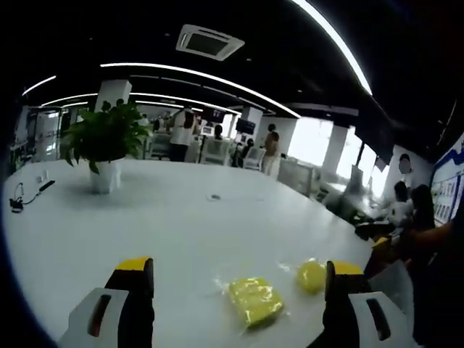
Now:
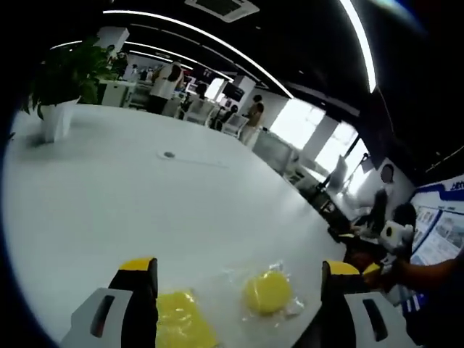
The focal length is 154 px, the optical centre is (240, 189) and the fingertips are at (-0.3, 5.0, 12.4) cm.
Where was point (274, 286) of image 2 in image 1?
[316, 270]
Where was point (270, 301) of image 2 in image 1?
[314, 280]
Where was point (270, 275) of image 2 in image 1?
[311, 264]
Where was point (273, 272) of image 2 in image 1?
[313, 262]
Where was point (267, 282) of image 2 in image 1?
[311, 267]
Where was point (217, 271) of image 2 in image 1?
[274, 267]
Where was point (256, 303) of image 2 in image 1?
[304, 284]
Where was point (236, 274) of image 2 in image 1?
[288, 269]
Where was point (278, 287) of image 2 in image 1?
[318, 270]
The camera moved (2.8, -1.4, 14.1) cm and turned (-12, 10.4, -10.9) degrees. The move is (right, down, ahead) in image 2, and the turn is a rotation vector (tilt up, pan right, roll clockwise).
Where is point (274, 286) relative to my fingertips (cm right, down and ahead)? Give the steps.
Match in image 1: (316, 270)
Lens distortion: too large to triangulate
Depth ≈ 20.8 cm
Right of the camera ≈ 5.5 cm
Down from the camera ≈ 15.6 cm
From the fingertips = (right, down, depth) − fingertips = (5.5, 15.6, 20.8) − (-0.3, 5.0, 12.4) = (5.8, 10.6, 8.4) cm
Is that point where the fingertips would close? no
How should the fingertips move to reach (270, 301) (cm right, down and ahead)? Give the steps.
Match in image 1: (314, 280)
Lens distortion: large, but it mostly cancels out here
Without the rotation = (314, 280) rotated by (12, -10.4, 10.9) degrees = (264, 245)
Shift in y = 245 − 301 = -56 px
Pixels from centre = 245 − 189 = 56 px
Depth = (focal length × move down − pixels from centre × move ahead) / shift = (154 × (-1.4) − 56 × 14.1) / (-56) = (-215.6 − 789.6) / (-56) = -1005.2 / (-56) = 17.9 cm
Right of the camera ≈ 4.5 cm
Down from the camera ≈ 16.3 cm
From the fingertips = (right, down, depth) − fingertips = (4.5, 16.3, 17.9) − (-0.3, 5.0, 12.4) = (4.8, 11.3, 5.5) cm
Is that point where the fingertips would close? no
